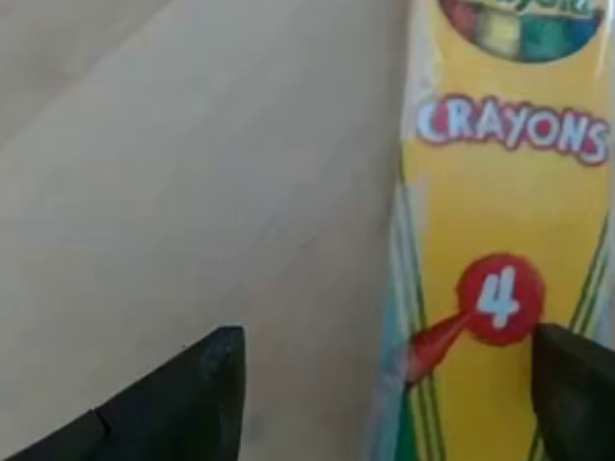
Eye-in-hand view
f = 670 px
How far off is the spot at x=498, y=346 from whoever took this picture, in centimetres?
Answer:
about 10.8 centimeters
Of the two, the spot at x=437, y=266 and the spot at x=188, y=433, which one is farther back?
Answer:
the spot at x=437, y=266
Depth of the spot at x=525, y=235 from the viewer, in centimetres?
Answer:
about 10.7 centimeters
Work out how far the spot at x=591, y=103 is from the camera's viewpoint. (in centimetres)
Answer:
about 11.0 centimeters
Kindly provide the distance between the spot at x=147, y=138 and the spot at x=107, y=58. (in centimetres)
Answer:
about 1.7 centimeters
What is the depth value of the spot at x=147, y=138, in centimetres?
Answer:
about 12.7 centimeters
Distance of the spot at x=107, y=58 from the lens, in centimetres?
Answer:
about 12.8 centimeters
What's the straight distance from the spot at x=437, y=266 over to the spot at x=591, y=103, in centimetres?
Answer:
about 3.8 centimeters
